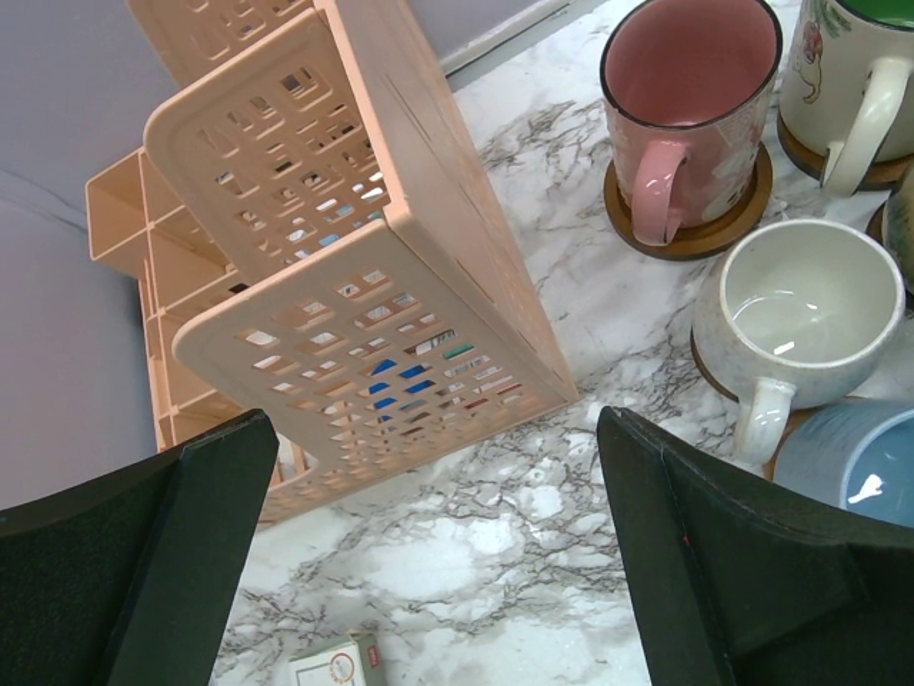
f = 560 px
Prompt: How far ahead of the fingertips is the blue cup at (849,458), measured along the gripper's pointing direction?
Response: That'd be 1.4 inches.

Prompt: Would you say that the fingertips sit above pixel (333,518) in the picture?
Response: Yes.

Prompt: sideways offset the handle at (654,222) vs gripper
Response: Around 4.2 inches right.

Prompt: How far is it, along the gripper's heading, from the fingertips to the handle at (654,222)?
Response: 6.0 inches.

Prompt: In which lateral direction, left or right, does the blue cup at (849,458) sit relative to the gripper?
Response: It's right for the blue cup at (849,458).

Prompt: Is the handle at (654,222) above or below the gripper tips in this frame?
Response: In the frame, the handle at (654,222) is above the gripper tips.

